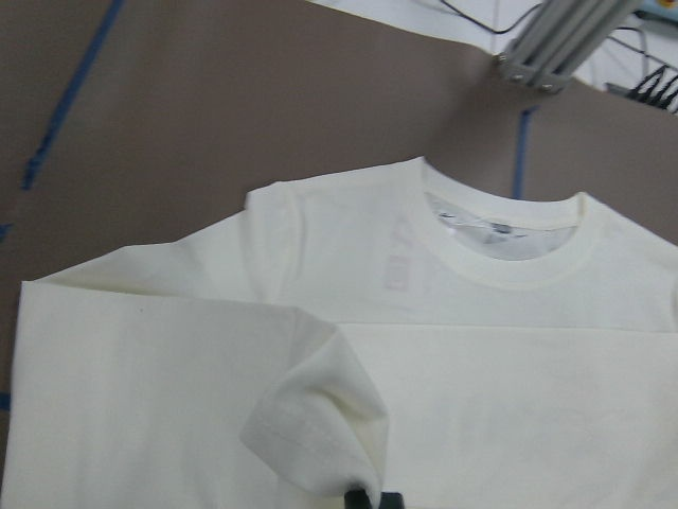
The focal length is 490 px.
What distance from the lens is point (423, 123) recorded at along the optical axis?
1.553 feet

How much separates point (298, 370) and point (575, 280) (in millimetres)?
321

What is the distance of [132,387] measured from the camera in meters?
0.323

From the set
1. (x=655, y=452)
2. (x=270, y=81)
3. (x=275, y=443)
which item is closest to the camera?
(x=275, y=443)

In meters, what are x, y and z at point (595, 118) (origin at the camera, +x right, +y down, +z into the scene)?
(0.271, -0.147, 0.519)

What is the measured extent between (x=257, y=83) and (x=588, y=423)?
39.8 centimetres

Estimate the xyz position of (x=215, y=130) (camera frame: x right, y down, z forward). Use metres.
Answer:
(-0.106, -0.108, 0.423)

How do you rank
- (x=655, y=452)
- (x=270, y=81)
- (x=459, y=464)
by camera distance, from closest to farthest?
(x=459, y=464), (x=655, y=452), (x=270, y=81)

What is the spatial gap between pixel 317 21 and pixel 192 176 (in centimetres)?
21.2

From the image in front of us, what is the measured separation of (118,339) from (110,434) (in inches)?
2.37

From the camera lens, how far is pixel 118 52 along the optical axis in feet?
1.390

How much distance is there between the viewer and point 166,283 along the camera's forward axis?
35.7 cm

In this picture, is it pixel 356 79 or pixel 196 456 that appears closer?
pixel 196 456

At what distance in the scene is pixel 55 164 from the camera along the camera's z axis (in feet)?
1.254

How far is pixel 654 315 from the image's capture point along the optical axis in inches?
16.92

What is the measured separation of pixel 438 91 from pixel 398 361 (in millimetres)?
278

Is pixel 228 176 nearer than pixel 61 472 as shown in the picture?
No

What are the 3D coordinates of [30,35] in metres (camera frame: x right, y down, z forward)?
(-0.263, -0.189, 0.417)

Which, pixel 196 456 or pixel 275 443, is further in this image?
pixel 196 456

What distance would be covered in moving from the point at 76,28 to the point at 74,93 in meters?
0.070

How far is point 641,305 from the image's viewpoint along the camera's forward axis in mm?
430

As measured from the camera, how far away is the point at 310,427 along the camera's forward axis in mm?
180

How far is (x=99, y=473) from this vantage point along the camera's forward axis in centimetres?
30.6
